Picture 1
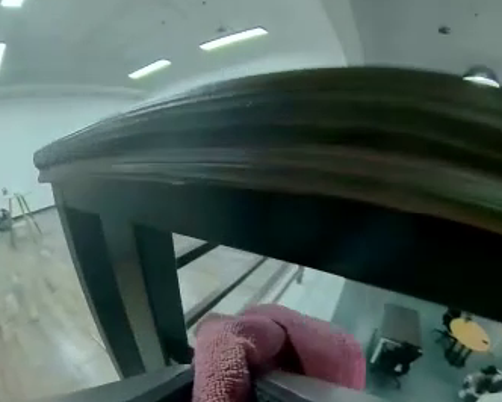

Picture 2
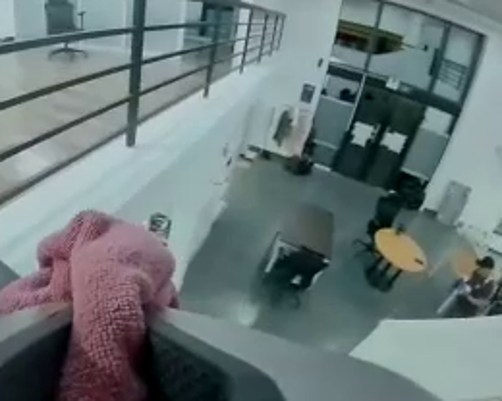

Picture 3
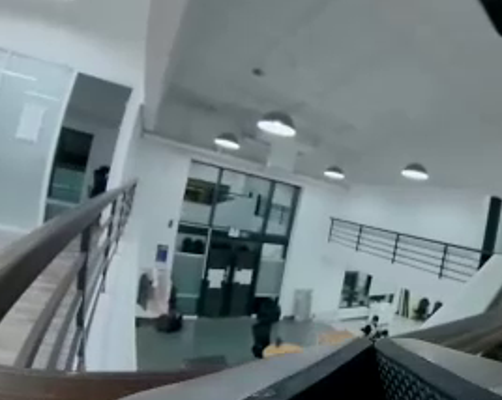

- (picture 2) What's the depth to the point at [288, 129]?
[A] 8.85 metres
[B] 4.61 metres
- A
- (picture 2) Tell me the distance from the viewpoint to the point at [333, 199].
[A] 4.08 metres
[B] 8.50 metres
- B
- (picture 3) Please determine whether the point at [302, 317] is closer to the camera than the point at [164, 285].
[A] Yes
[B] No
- B
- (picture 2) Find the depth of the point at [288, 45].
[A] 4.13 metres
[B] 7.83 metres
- B
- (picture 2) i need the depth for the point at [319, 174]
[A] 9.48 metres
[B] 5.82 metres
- A
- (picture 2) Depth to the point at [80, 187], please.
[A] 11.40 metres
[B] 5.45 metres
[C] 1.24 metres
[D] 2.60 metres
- C
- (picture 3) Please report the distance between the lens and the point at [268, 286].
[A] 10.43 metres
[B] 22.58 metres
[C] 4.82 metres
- A
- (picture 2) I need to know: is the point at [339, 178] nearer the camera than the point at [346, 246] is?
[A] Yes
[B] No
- B
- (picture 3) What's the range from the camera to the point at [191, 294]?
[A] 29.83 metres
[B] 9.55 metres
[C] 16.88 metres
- B
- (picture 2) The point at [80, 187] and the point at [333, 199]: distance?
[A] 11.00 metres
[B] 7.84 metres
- B
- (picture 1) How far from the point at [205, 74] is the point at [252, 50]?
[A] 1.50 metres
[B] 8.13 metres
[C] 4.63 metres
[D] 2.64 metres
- A
